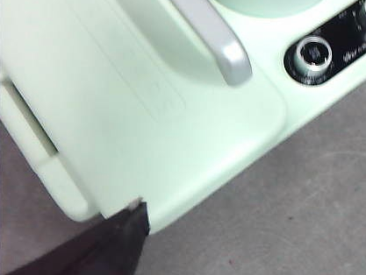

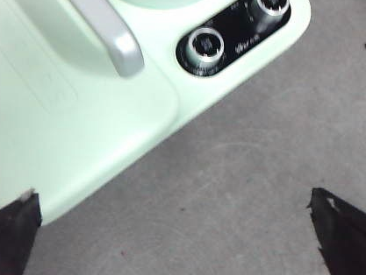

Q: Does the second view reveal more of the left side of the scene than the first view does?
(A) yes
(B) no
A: B
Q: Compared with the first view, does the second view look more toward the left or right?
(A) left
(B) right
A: B
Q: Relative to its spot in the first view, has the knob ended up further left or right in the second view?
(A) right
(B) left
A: B
